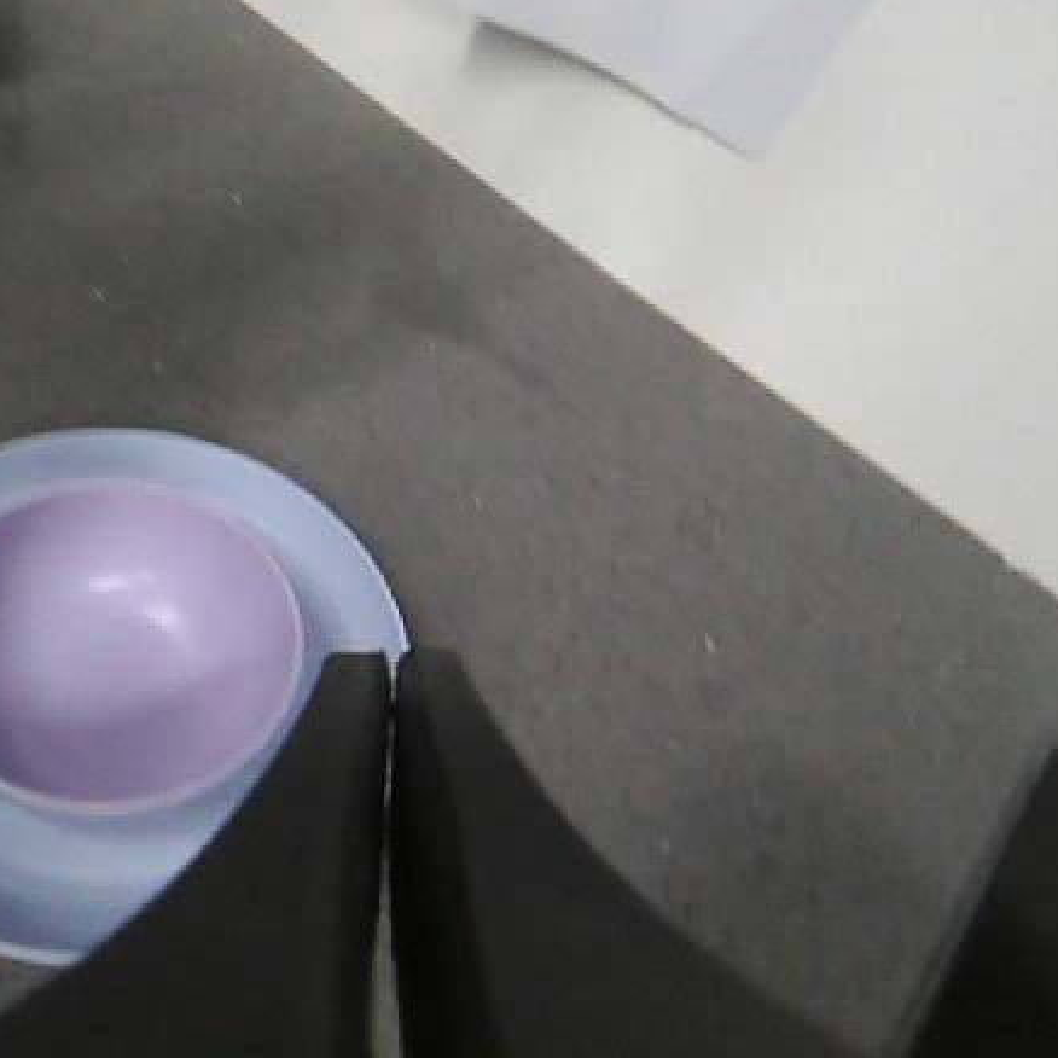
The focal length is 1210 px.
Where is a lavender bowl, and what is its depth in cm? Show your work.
Pixel: (112, 634)
Opposite edges: (108, 484), (108, 812)
Size in the image = 812 - 484 = 328 px
Actual size: about 13.1 cm
Depth = focal length * actual size / size in the image = 1210 * 13.1 / 328 = 48.3 cm
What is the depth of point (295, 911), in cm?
7.4
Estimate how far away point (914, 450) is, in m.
0.64
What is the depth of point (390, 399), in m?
0.62
